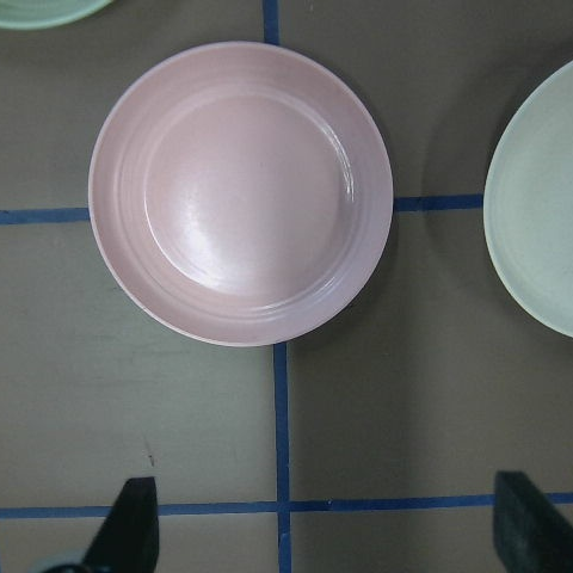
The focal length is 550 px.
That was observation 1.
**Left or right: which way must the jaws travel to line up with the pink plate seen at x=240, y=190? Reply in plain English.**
To center on the pink plate seen at x=240, y=190, the arm must translate left.

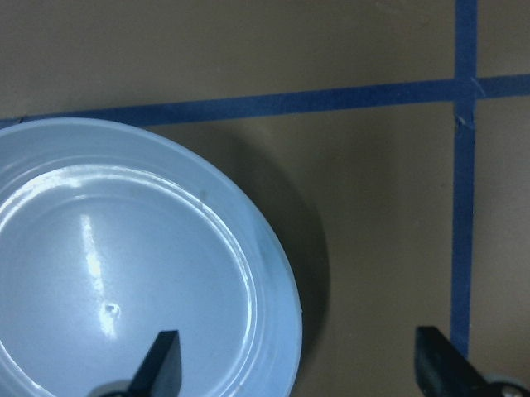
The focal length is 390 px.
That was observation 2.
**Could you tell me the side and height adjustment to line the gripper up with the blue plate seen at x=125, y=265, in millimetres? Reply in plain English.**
Pointing the fingers straight at the blue plate seen at x=125, y=265 calls for a shift of 85 mm to the left and 19 mm up.

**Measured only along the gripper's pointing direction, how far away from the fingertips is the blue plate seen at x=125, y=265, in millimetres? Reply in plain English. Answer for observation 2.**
Along where the gripper points, the separation between its tips and the blue plate seen at x=125, y=265 is 41 mm.

